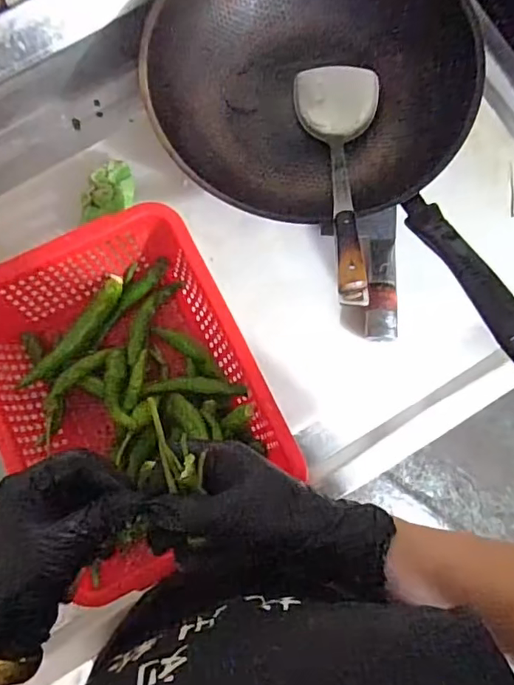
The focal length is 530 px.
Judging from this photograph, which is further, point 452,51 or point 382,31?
point 382,31

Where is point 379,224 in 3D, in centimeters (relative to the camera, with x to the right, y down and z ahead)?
(13.4, -12.9, 57.4)

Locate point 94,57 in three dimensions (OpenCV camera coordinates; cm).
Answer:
(-18.1, -31.9, 59.0)

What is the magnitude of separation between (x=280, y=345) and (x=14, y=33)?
42.4 cm

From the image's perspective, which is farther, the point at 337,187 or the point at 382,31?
the point at 382,31

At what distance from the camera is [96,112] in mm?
638

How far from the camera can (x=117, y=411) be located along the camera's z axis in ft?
1.59

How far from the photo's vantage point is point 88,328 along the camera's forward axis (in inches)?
20.94

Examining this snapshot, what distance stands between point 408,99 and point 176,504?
480 millimetres

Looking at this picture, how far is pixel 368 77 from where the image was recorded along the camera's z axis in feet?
1.92

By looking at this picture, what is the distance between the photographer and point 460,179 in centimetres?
59.0

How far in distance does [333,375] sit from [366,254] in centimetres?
14.0

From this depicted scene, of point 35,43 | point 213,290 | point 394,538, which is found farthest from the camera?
point 35,43

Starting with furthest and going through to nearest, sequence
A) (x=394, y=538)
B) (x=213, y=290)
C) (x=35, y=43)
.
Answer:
(x=35, y=43), (x=213, y=290), (x=394, y=538)

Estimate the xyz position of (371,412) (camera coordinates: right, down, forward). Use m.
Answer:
(0.129, 0.079, 0.590)

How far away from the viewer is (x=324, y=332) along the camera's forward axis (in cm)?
59.9

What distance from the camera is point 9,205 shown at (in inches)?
23.30

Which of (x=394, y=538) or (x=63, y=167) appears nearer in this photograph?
(x=394, y=538)

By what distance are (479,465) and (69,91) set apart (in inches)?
48.60

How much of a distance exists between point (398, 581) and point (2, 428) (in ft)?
1.16

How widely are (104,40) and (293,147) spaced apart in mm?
240

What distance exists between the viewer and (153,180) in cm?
61.2

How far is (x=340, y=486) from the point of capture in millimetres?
581
